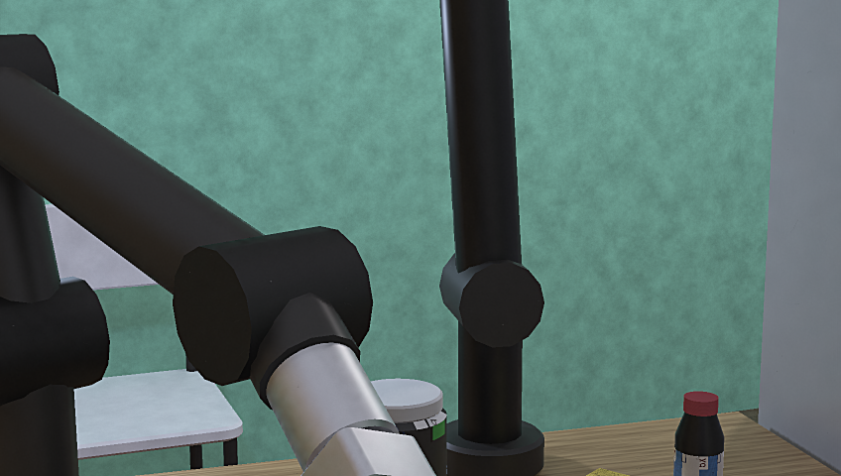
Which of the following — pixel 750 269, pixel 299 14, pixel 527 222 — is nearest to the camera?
pixel 299 14

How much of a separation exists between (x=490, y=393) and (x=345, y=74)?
2.264 metres

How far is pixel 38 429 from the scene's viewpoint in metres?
1.103

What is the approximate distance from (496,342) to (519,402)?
3.14 inches

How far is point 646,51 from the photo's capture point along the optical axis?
3.752m

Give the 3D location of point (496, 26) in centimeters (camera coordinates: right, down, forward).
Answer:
(6.9, -19.2, 122.1)

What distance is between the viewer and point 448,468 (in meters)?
1.300

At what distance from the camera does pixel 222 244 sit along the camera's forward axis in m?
0.903

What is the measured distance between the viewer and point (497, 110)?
123.5 centimetres

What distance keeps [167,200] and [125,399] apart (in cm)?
190.4

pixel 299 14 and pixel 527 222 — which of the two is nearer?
pixel 299 14

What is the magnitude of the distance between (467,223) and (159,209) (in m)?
0.381

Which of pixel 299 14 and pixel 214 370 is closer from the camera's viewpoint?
pixel 214 370

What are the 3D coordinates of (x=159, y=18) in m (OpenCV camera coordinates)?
(-0.637, -0.535, 3.273)

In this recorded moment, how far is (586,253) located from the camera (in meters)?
3.808

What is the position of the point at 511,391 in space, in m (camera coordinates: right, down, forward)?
(0.088, 0.148, 1.295)

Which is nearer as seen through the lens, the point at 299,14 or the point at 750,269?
the point at 299,14

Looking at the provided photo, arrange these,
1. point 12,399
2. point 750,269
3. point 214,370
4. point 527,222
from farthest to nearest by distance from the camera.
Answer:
point 750,269 > point 527,222 > point 12,399 > point 214,370

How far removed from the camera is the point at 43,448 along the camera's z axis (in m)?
1.108

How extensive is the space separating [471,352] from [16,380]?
42.9cm

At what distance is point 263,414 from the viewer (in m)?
3.560

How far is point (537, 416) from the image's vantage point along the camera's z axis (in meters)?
3.852

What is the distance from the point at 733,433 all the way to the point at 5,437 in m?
0.747
